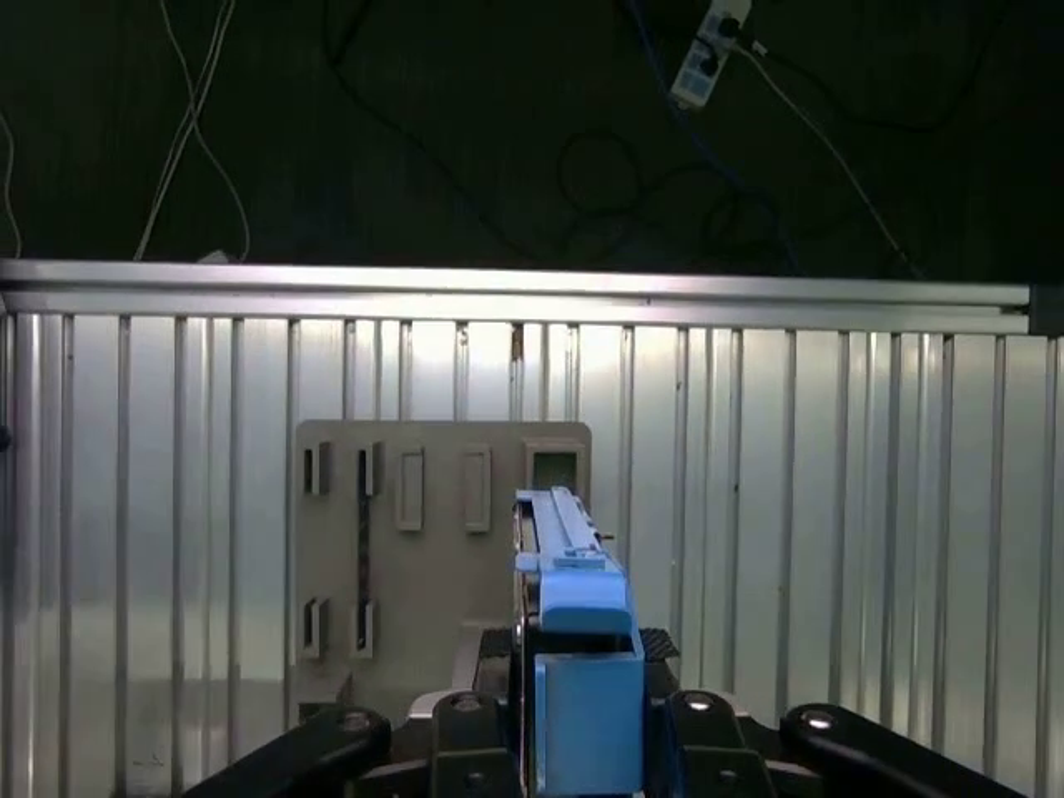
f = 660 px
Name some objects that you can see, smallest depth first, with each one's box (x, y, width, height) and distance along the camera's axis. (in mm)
white cable: [135, 0, 116, 263]; 1292 mm
black cable: [321, 0, 216, 261]; 1295 mm
white power strip: [670, 0, 81, 110]; 1305 mm
blue cable: [628, 0, 173, 274]; 1313 mm
black cable: [763, 0, 254, 135]; 1319 mm

